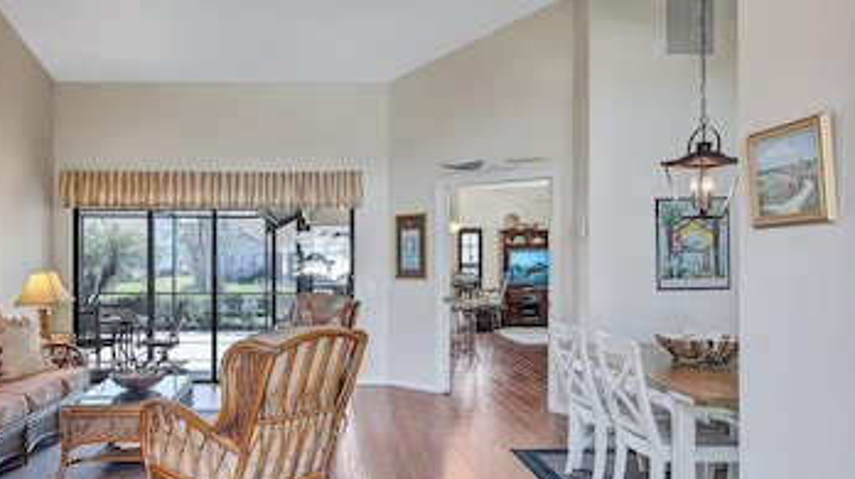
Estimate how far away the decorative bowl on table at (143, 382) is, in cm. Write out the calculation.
Opposite edges: (110, 375), (169, 371)
Real span ≈ 37.5 cm
Apparent span = √((169 − 110)² + (375 − 371)²) = 59 px
Focal length ≈ 760 px
Distance from the camera = focal length × real span ÷ apparent span = 760 × 37.5 ÷ 59 = 483.1 cm
